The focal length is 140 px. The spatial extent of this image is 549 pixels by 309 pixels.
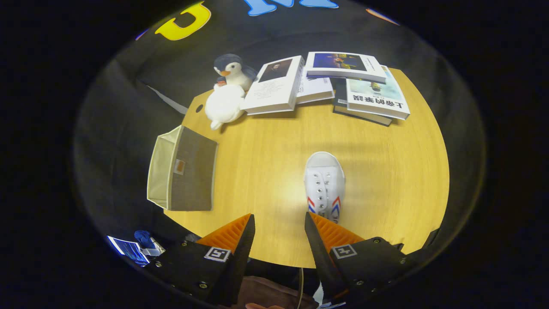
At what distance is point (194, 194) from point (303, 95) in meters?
0.44

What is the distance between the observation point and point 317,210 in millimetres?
256

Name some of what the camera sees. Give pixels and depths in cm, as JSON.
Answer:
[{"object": "penguin", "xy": [234, 68], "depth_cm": 35.0}]

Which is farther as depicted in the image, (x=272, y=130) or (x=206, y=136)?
(x=206, y=136)

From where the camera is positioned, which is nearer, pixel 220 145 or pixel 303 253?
pixel 303 253

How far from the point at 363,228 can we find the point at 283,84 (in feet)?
1.53

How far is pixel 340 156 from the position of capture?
0.32m

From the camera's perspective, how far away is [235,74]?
0.38 meters

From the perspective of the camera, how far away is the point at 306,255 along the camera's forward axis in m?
0.27

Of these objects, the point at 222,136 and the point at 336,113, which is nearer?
the point at 336,113

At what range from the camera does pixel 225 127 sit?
0.49 m

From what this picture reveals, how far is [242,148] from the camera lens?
16.94 inches

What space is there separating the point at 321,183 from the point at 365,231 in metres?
0.18

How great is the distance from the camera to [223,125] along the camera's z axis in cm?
50.4

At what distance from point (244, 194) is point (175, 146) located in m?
0.25

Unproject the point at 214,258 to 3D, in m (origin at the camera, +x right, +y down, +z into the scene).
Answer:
(-0.039, 0.067, 0.057)

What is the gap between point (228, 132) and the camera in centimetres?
48.0

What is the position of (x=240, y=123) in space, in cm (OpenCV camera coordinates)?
(-13.5, -14.7, 47.0)
